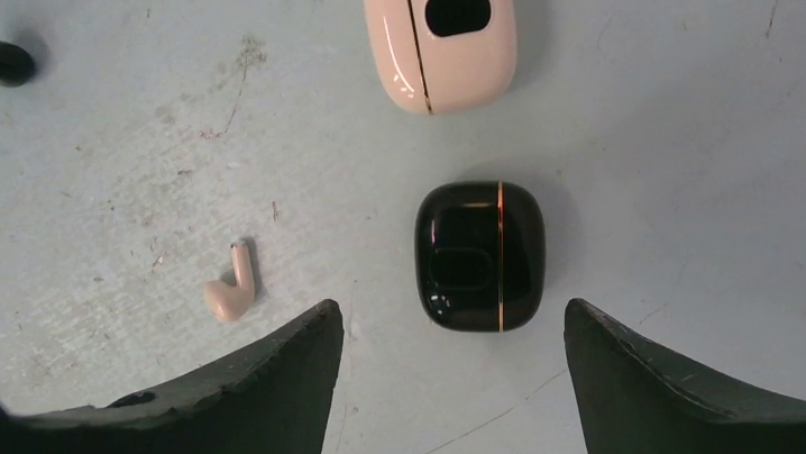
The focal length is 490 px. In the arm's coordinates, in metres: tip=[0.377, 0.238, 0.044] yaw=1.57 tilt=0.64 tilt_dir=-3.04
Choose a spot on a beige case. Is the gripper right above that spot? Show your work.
Beige case: pixel (447, 74)
Spot straight below the gripper: (454, 291)
Error right in the image: about -0.001 m
Error up in the image: about 0.069 m
Image right, in the arm's axes = (cos(yaw), sin(yaw)) = (cos(1.57), sin(1.57)) = (0.001, 1.000)
Image up, in the arm's axes = (-sin(yaw), cos(yaw)) = (-1.000, 0.001)
Move = error right * image right + error up * image up = -0.001 * (0.001, 1.000) + 0.069 * (-1.000, 0.001) = (-0.069, -0.001) m
New position = tip + move = (0.377, 0.238) + (-0.069, -0.001) = (0.308, 0.237) m
Distance to move = sqrt((-0.069)^2 + (-0.001)^2) = 0.069 m
Lined up (within 0.02 m)? 0.069 >= 0.02, so no
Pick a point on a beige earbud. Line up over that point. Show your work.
Beige earbud: pixel (229, 299)
Spot straight below the gripper: (454, 291)
Error right in the image: about -0.087 m
Error up in the image: about -0.009 m
Image right, in the arm's axes = (cos(yaw), sin(yaw)) = (cos(1.57), sin(1.57)) = (0.001, 1.000)
Image up, in the arm's axes = (-sin(yaw), cos(yaw)) = (-1.000, 0.001)
Move = error right * image right + error up * image up = -0.087 * (0.001, 1.000) + (-0.009) * (-1.000, 0.001) = (0.009, -0.087) m
New position = tip + move = (0.377, 0.238) + (0.009, -0.087) = (0.386, 0.151) m
Distance to move = sqrt(0.009^2 + (-0.087)^2) = 0.087 m
Already lined up (within 0.02 m)? 0.087 >= 0.02, so no
